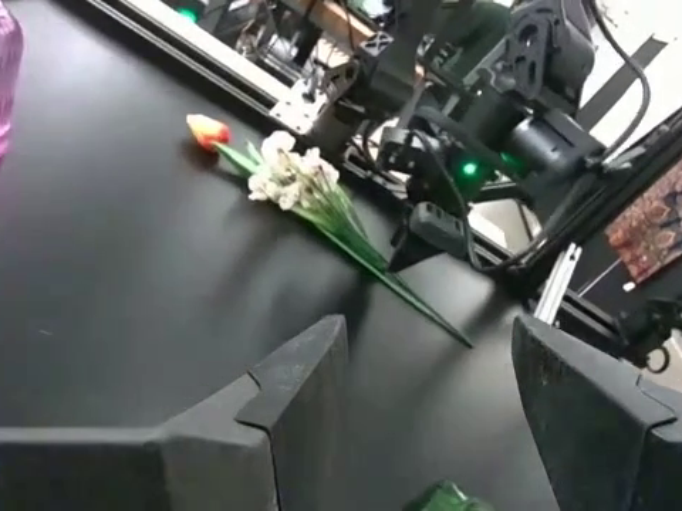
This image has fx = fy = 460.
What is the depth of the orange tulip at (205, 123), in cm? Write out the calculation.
True size ≈ 3.7 cm
Edge pixels: (199, 113), (217, 142)
Size in pixels = √((217 − 199)² + (142 − 113)²) = 34 px
Distance from the camera = focal length × true size / size in pixels = 460 × 3.7 / 34 = 50.1 cm
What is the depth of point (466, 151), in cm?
42.4
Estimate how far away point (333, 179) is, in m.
0.498
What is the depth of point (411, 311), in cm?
49.4
